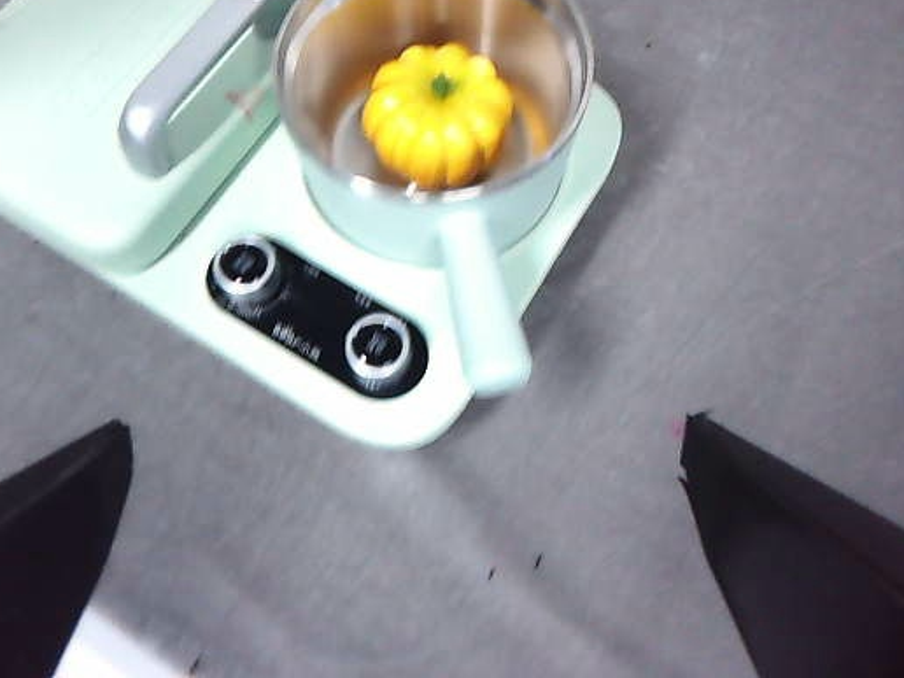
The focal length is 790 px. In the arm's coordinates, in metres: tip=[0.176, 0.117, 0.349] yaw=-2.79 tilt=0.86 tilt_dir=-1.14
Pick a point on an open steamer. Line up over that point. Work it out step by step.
Open steamer: at (435, 102)
Going straight down, the gripper lands at: (460, 606)
Offset right in the picture ≈ -0.004 m
Offset up in the picture ≈ 0.229 m
Picture right, in the arm's axes = (cos(yaw), sin(yaw)) = (cos(-2.79), sin(-2.79)) = (-0.939, -0.344)
Picture up, in the arm's axes = (-sin(yaw), cos(yaw)) = (0.344, -0.939)
Move = offset right × picture right + offset up × picture up = -0.004 × (-0.939, -0.344) + 0.229 × (0.344, -0.939) = (0.083, -0.214) m
Goal = tip + move = (0.176, 0.117) + (0.083, -0.214) = (0.259, -0.097) m
Length of the move = √(0.083² + (-0.214)²) = 0.230 m
Lined up before the move (within 0.02 m)? 0.230 ≥ 0.02, so no
